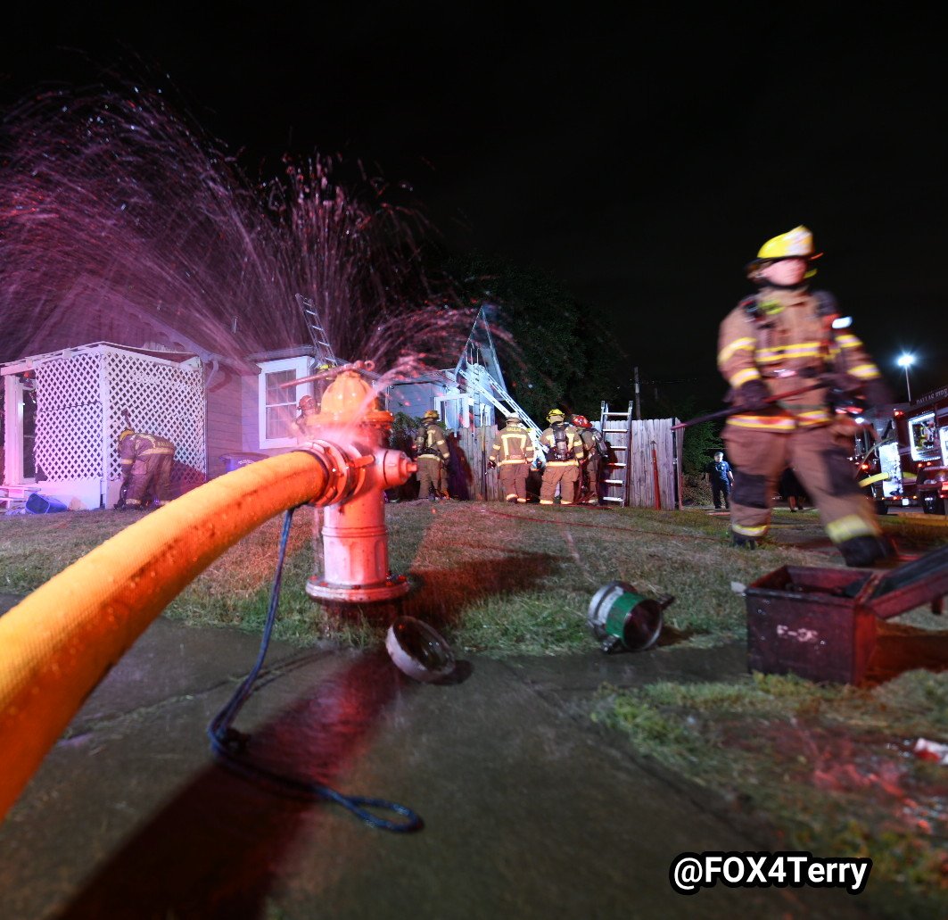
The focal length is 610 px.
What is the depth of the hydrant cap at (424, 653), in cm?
275.8
